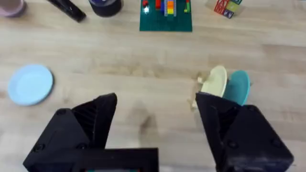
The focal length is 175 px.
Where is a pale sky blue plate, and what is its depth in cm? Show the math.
Location: (30, 84)
Edge pixels: (7, 84), (53, 84)
Apparent size = 53 - 7 = 46 px
Actual size ≈ 12.4 cm
Distance = focal length × actual size / apparent size = 175 × 12.4 / 46 = 47.2 cm
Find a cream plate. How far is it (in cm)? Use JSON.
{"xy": [213, 83], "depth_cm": 40.9}
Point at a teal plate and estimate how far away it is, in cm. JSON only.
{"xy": [239, 86], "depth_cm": 39.4}
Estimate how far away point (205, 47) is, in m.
0.516
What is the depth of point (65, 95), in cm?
46.5
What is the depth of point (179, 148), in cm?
42.8
